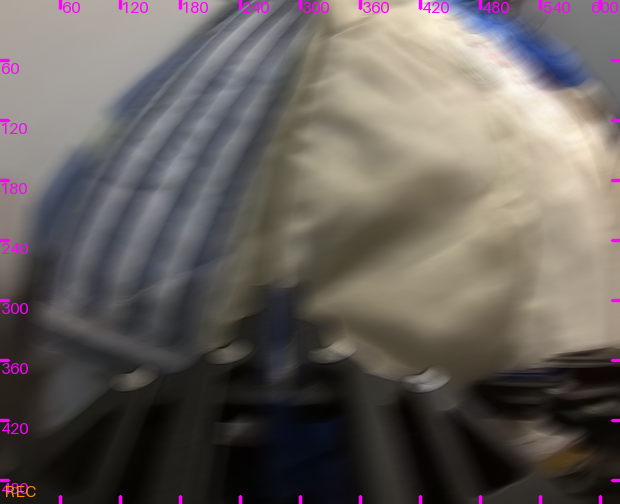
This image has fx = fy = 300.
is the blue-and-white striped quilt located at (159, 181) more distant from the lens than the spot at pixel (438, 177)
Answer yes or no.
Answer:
No.
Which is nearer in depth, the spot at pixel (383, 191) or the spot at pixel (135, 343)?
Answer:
spot at pixel (135, 343)
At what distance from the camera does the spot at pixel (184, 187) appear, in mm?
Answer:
150
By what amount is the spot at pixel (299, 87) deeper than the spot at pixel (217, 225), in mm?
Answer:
37
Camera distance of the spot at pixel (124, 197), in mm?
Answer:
137
